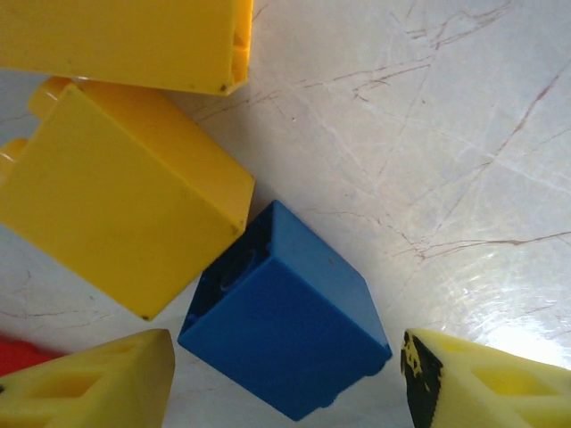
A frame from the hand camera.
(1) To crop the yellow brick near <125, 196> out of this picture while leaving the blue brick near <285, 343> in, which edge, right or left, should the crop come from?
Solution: Left.
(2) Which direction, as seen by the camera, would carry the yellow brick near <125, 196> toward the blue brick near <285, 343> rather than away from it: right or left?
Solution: Right.
